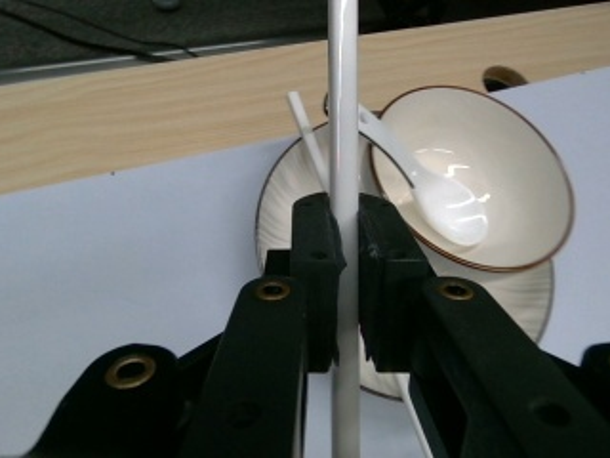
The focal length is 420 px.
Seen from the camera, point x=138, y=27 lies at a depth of 107 centimetres.
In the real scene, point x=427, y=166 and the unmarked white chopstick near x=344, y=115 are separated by 17 centimetres, point to point.
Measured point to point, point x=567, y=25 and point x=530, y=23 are 4 centimetres apart.
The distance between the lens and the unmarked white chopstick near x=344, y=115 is 10 centimetres.
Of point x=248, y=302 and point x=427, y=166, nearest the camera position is point x=248, y=302.
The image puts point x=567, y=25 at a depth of 43 centimetres.
